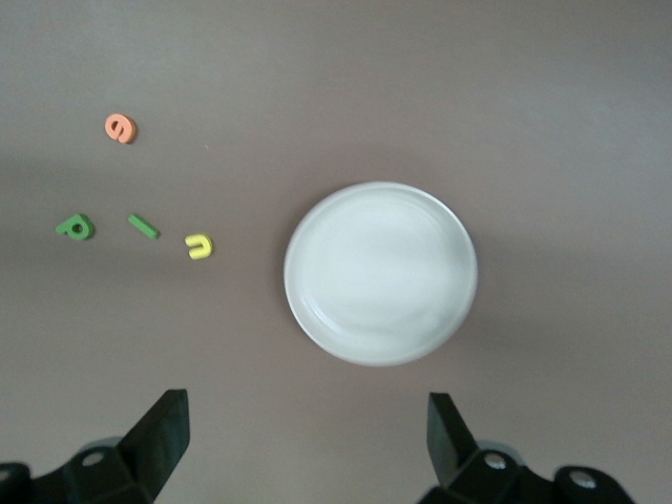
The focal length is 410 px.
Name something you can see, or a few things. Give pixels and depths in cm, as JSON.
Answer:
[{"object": "beige plate", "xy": [380, 273], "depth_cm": 44.0}]

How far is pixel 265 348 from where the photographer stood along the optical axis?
467 mm

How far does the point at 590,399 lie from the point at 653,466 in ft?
0.454

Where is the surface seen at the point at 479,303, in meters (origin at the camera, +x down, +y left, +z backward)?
(0.056, -0.158, -0.455)

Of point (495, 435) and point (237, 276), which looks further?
point (495, 435)

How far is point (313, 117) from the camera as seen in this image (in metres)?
0.400

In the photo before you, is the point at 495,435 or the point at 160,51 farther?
the point at 495,435

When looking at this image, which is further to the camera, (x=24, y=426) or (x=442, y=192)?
(x=24, y=426)

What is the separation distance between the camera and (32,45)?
0.379 m

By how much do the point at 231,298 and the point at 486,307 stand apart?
28.5cm

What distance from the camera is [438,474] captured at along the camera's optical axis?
0.131 m

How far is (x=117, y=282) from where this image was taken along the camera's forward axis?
443mm

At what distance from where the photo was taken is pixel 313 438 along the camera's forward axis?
1.645ft

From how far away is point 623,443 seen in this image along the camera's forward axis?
1.668 feet

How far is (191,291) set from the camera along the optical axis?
447 mm

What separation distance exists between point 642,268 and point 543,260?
4.47 inches

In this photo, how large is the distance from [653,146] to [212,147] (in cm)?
44.9

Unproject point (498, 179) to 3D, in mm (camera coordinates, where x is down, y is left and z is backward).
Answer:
(-77, -165, -419)
